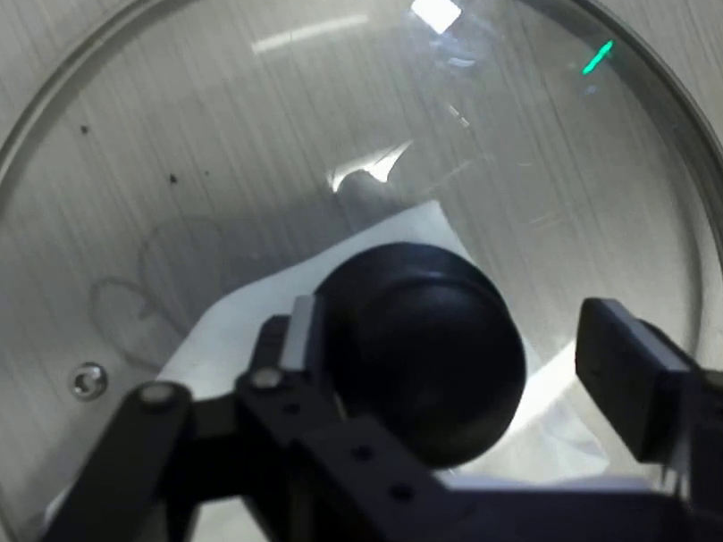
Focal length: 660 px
black knob (x, y) = <426, 348>
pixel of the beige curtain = Not in frame
pixel <318, 272> z-depth = 20.8 cm
